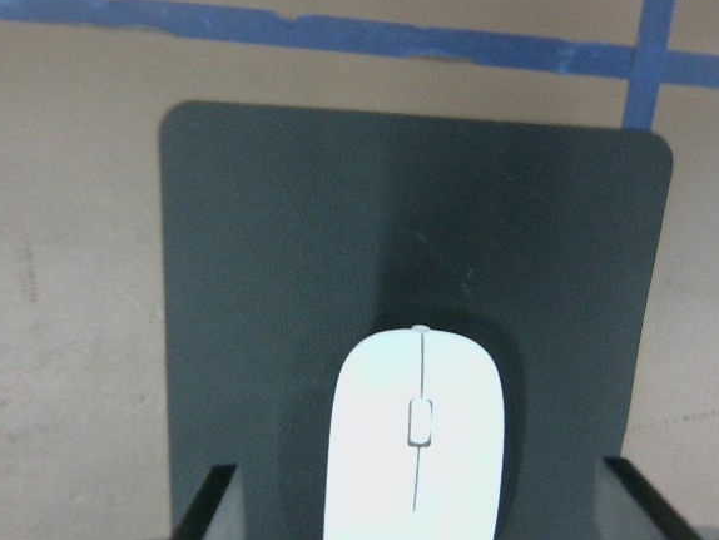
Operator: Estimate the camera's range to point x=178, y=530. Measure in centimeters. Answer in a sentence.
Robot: Seen from the camera, point x=178, y=530 lies at a depth of 11.6 centimeters.
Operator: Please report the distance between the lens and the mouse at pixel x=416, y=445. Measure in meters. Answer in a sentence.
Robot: The distance between the lens and the mouse at pixel x=416, y=445 is 0.185 meters.
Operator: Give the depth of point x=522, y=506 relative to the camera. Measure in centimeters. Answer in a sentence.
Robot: Point x=522, y=506 is at a depth of 21.8 centimeters.
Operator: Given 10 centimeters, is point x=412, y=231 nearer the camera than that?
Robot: nope
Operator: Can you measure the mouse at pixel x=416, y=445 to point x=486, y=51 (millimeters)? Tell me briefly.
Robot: Straight-line distance, the mouse at pixel x=416, y=445 to point x=486, y=51: 125 millimeters.
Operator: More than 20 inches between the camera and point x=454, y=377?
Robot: nope
